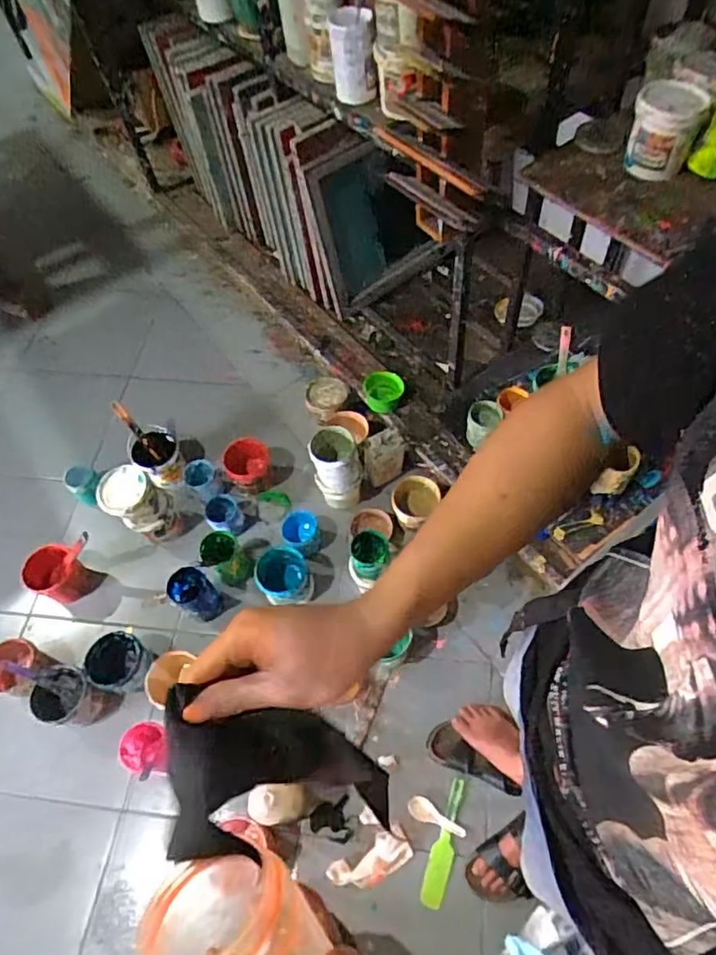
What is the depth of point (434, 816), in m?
1.28
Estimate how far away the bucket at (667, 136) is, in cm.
112.0
